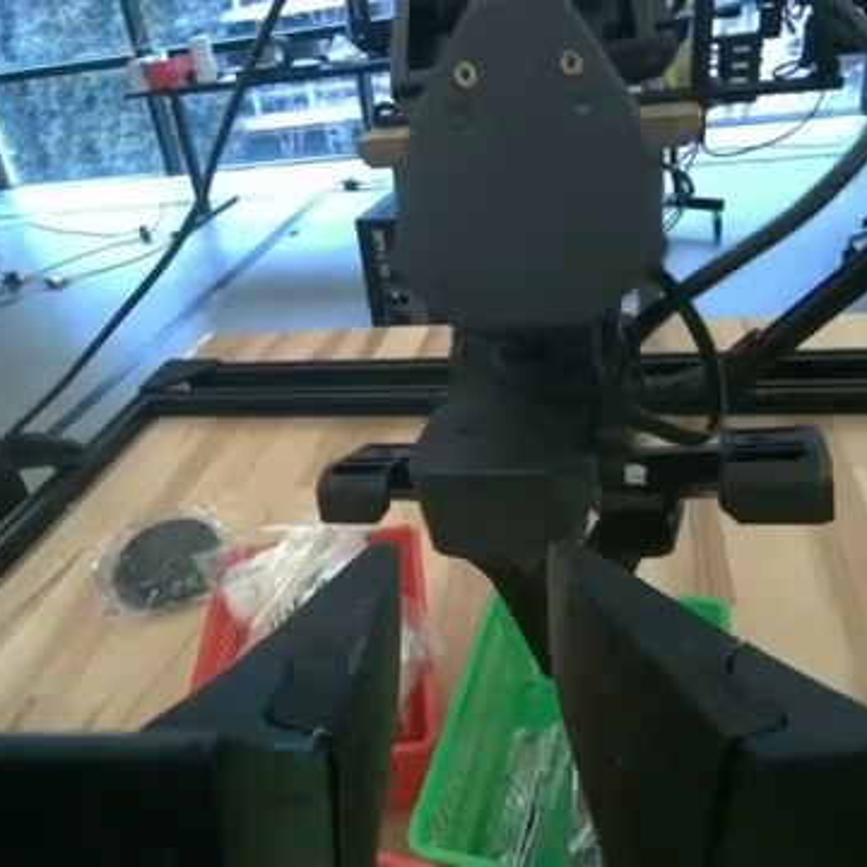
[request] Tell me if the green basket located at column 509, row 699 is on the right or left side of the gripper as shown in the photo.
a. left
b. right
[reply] b. right
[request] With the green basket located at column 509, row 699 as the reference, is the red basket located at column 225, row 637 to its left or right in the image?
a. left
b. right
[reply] a. left
